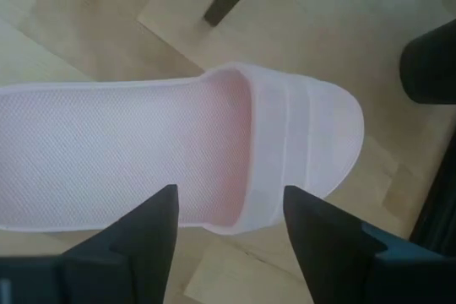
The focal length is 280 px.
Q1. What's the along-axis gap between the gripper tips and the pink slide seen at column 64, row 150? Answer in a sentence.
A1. Only counting the approach direction, the pink slide seen at column 64, row 150 is forward of the fingertip plane by 3.5 cm.

